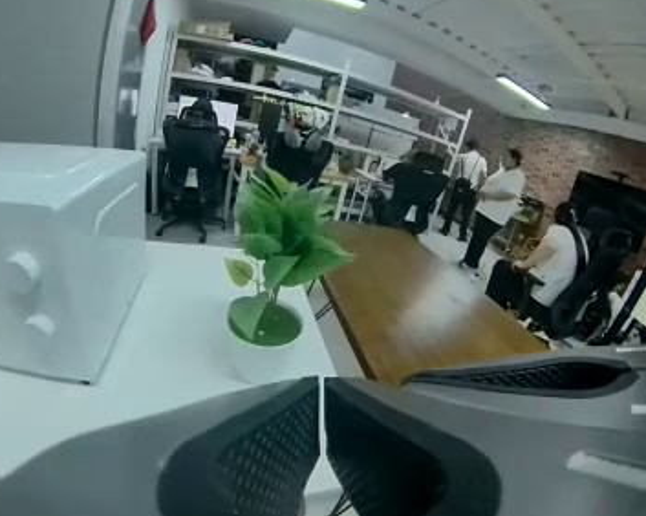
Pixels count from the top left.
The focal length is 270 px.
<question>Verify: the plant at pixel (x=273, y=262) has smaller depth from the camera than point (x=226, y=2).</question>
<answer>yes</answer>
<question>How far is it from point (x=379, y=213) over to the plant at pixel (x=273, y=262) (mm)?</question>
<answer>~2594 mm</answer>
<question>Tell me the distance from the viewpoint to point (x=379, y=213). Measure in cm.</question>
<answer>Close to 276.6 cm.</answer>
